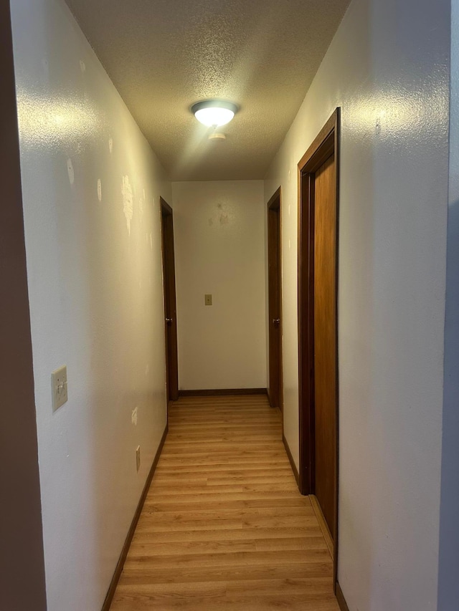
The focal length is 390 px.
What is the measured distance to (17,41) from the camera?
98cm

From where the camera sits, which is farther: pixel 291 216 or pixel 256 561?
pixel 291 216

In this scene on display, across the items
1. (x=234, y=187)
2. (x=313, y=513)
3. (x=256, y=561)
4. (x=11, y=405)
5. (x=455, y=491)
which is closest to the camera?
(x=455, y=491)

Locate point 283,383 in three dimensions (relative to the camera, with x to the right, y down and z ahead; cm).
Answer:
(43, 62, 314)

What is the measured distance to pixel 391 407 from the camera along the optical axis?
1087mm

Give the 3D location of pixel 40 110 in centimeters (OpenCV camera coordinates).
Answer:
(-53, -54, 110)

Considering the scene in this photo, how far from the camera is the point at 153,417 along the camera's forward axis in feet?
9.24

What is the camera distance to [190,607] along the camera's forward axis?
1.67 m

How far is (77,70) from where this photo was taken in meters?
1.42

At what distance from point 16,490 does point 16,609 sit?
344 mm

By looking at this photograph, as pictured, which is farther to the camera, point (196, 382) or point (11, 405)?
point (196, 382)

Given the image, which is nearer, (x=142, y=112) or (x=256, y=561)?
(x=256, y=561)

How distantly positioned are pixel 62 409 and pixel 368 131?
127cm

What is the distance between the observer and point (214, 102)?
216 centimetres

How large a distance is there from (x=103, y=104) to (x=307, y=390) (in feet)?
6.03

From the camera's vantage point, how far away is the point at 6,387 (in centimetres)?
102

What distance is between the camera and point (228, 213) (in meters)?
4.23

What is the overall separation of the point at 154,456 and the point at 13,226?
224 cm

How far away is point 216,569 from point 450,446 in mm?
1523

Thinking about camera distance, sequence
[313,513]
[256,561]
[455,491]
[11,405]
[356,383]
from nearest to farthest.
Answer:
[455,491] → [11,405] → [356,383] → [256,561] → [313,513]

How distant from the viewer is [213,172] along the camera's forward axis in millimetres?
3850

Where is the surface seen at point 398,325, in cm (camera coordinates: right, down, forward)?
(44, 5, 103)

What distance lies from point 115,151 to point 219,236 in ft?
7.75
